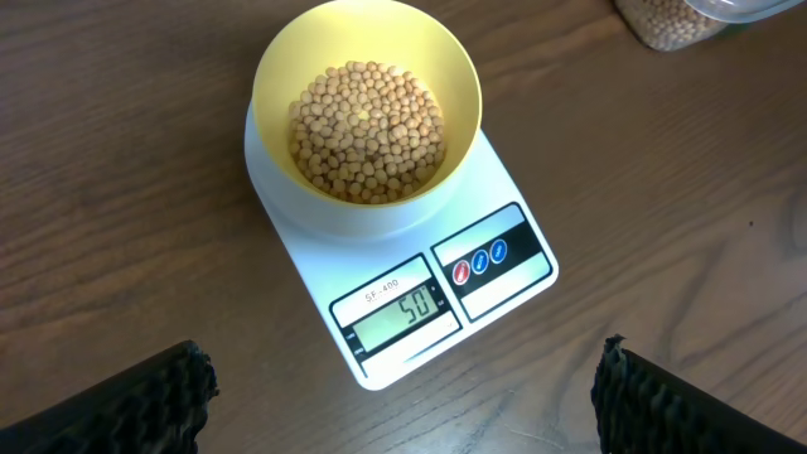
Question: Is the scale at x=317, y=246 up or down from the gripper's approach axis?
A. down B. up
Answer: A

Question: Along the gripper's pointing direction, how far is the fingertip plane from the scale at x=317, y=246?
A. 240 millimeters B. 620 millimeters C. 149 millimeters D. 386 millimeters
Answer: C

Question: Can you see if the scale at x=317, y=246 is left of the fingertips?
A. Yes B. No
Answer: A

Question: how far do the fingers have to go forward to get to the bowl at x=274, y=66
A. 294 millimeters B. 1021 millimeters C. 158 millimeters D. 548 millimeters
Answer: C

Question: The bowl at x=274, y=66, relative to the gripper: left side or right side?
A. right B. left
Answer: B

